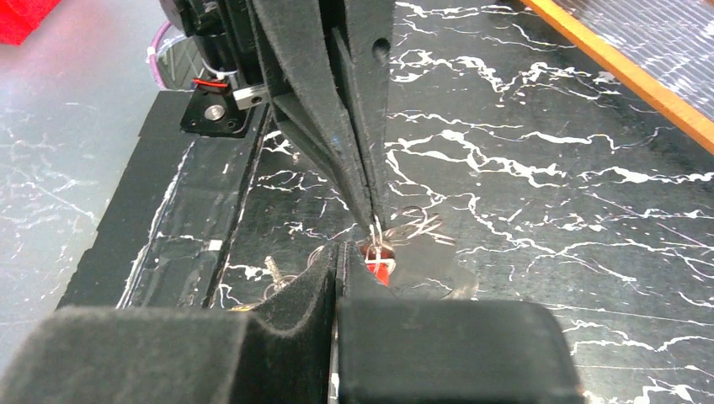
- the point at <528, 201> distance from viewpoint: 318 mm
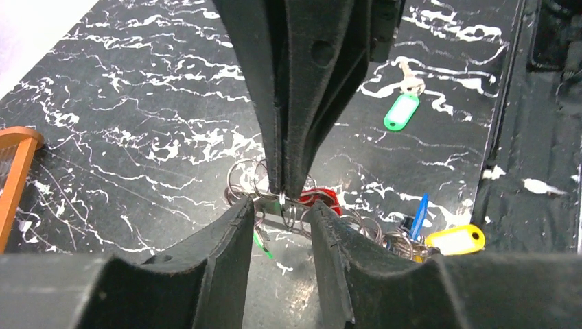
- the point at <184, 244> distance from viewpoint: 86 mm
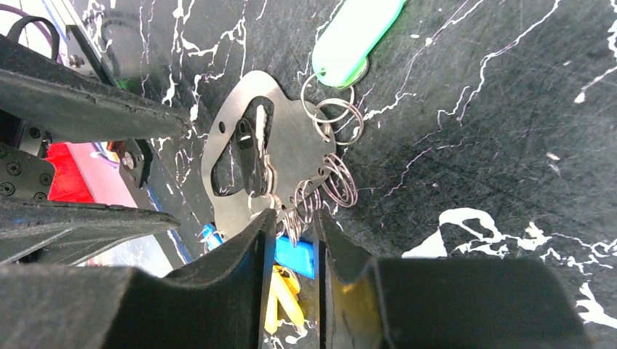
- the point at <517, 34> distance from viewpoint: 92 mm
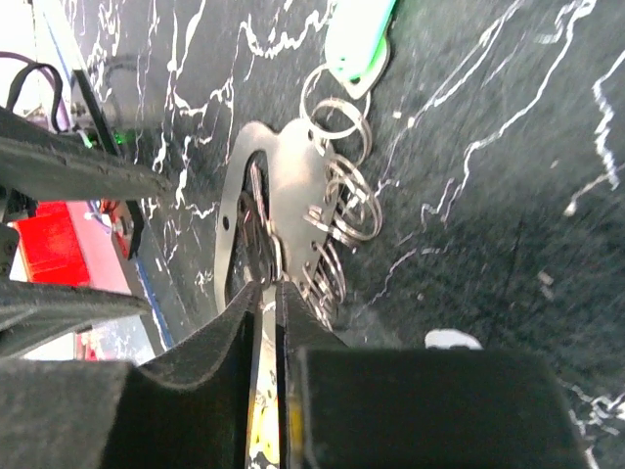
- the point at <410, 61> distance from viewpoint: 119 mm
